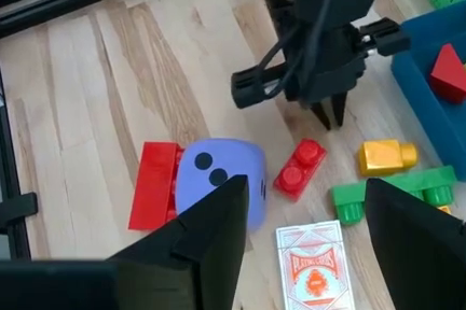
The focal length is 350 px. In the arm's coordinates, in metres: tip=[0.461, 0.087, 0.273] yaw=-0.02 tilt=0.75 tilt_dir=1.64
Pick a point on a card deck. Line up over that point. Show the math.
Card deck: at (313, 269)
Going straight down, the gripper lands at: (305, 247)
Gap right in the picture ≈ 0.006 m
Gap up in the picture ≈ -0.021 m
Picture right, in the arm's axes = (cos(yaw), sin(yaw)) = (cos(-0.02), sin(-0.02)) = (1.000, -0.020)
Picture up, in the arm's axes = (-sin(yaw), cos(yaw)) = (0.020, 1.000)
Move = gap right * picture right + gap up * picture up = 0.006 * (1.000, -0.020) + (-0.021) * (0.020, 1.000) = (0.006, -0.021) m
Goal = tip + move = (0.461, 0.087) + (0.006, -0.021) = (0.467, 0.066) m
Distance to move = sqrt(0.006^2 + (-0.021)^2) = 0.022 m
Lined up already (within 0.02 m)? 0.022 >= 0.02, so no
